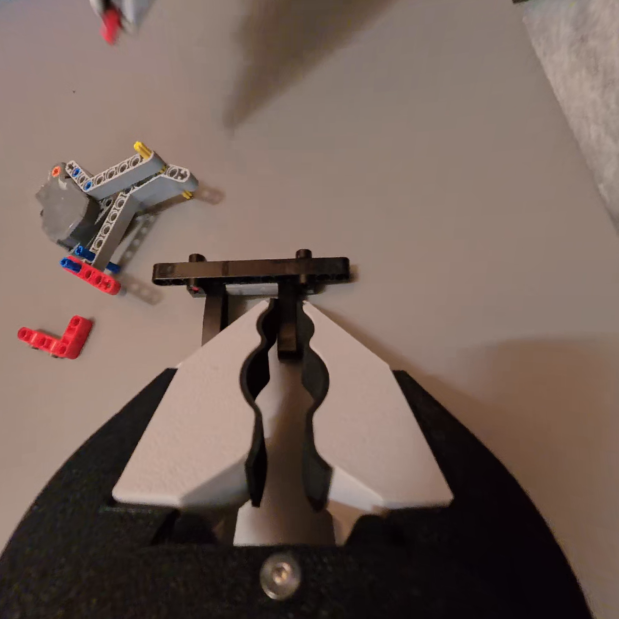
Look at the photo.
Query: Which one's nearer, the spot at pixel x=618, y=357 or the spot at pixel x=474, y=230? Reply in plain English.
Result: Looks like the spot at pixel x=618, y=357.
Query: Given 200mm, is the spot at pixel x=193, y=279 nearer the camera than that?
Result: yes
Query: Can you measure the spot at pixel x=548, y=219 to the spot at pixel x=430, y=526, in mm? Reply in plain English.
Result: Roughly 141mm in a straight line.
